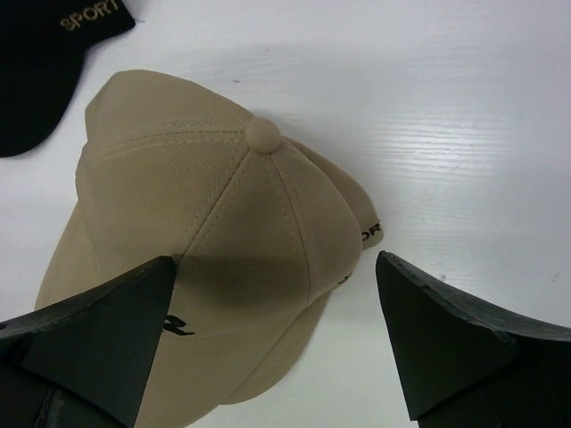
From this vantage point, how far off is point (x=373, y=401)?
0.286 m
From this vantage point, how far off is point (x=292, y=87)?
0.265 m
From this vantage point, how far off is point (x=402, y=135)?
0.254 m
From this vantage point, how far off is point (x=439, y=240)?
0.259 m
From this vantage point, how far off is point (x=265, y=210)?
0.154 m
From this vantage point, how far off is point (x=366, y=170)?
0.263 m
